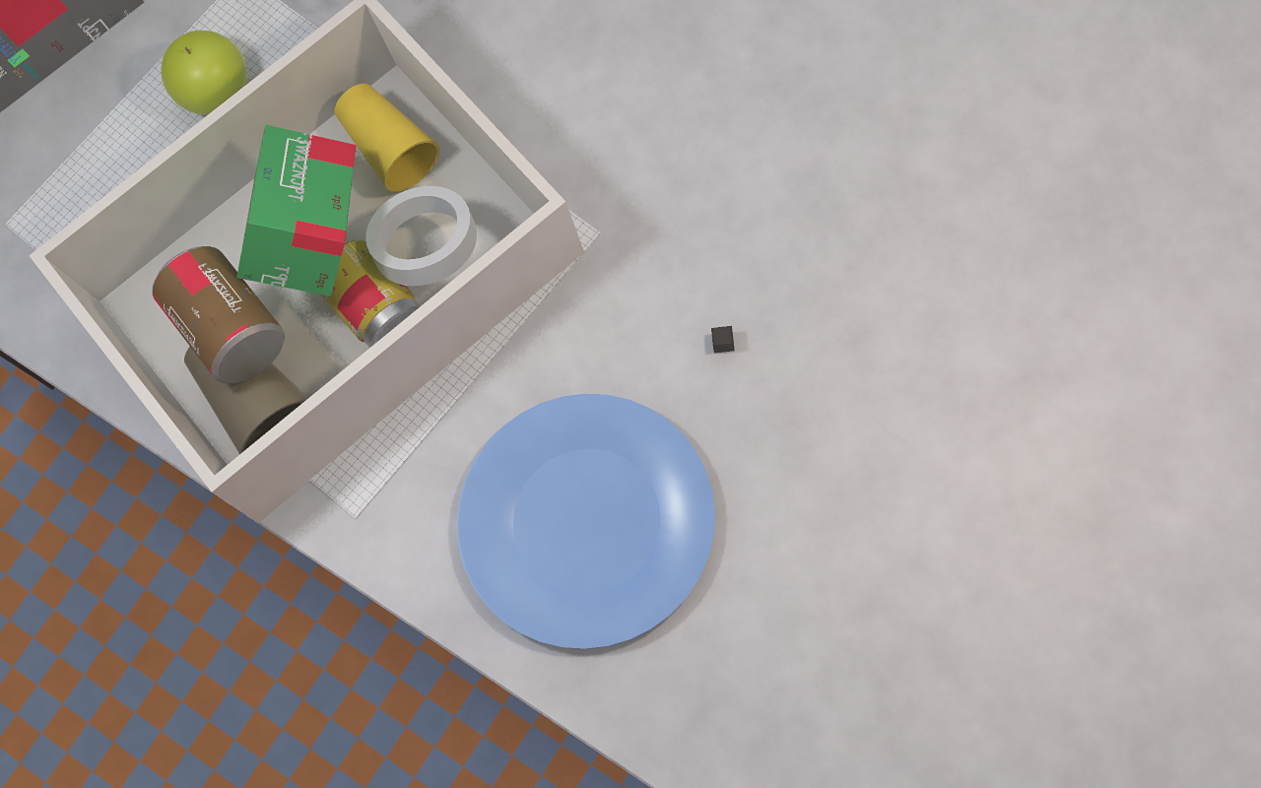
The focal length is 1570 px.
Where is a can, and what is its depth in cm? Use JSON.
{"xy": [218, 314], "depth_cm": 137.1}
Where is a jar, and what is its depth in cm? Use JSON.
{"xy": [367, 295], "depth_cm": 144.6}
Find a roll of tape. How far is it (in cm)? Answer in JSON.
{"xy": [408, 210], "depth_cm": 148.2}
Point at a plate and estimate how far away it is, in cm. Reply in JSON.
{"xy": [585, 521], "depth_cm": 142.6}
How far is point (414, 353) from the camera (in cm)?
141.8
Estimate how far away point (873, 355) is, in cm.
144.6
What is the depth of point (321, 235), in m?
1.372
